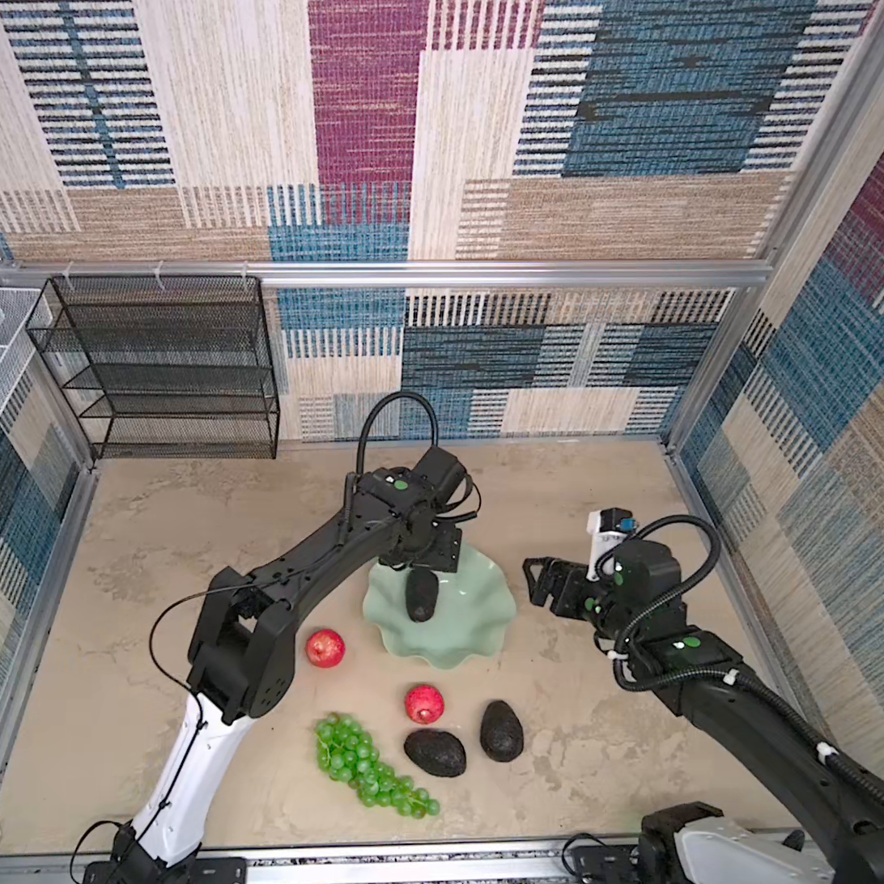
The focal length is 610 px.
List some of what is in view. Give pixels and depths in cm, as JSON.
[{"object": "red fake apple", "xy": [425, 704], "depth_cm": 84.7}, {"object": "green fake grape bunch", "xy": [346, 754], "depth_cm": 81.2}]
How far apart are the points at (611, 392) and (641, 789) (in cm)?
71.3
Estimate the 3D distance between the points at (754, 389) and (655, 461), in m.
0.225
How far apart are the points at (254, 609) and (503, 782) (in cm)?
46.5
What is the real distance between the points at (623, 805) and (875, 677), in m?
0.365
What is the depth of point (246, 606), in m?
0.611
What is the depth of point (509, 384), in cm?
117.6
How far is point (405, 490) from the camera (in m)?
0.695
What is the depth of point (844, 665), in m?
0.848
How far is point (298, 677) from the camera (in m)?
0.929
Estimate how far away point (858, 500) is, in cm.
81.8
